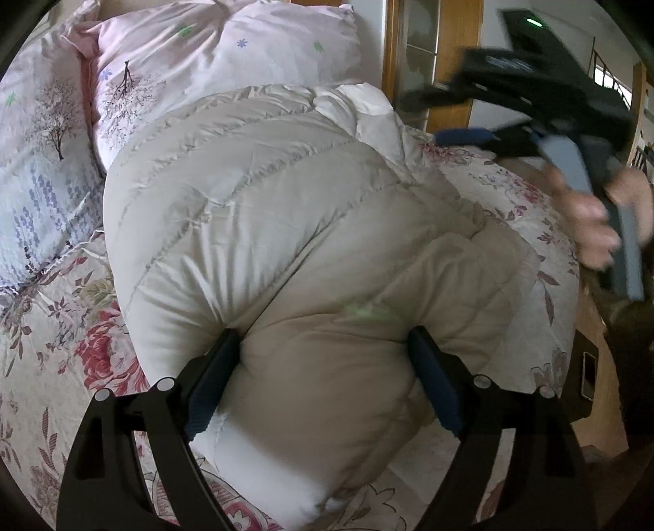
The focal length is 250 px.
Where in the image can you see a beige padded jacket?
(286, 225)

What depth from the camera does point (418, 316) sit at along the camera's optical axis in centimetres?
10.9

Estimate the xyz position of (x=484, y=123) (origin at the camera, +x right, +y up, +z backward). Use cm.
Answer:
(117.8, 105.4, -137.9)

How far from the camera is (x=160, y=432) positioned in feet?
0.15

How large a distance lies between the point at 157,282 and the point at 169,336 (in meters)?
0.03

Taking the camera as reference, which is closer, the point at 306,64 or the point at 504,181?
the point at 306,64

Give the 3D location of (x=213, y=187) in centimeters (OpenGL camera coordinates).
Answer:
(-6.0, 4.2, -12.2)

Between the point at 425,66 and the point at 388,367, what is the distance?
1770mm

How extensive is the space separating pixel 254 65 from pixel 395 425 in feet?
1.42

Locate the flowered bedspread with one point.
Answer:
(61, 327)

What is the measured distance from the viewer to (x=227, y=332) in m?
0.10

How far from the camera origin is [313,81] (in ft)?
1.11

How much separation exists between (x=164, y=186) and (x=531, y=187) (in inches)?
24.24

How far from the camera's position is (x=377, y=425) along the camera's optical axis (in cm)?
7.8

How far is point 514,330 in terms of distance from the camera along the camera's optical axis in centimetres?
14.2

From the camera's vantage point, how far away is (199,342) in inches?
3.87

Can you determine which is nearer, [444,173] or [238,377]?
[238,377]

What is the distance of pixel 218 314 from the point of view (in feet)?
0.35

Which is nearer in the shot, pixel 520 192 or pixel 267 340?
pixel 267 340
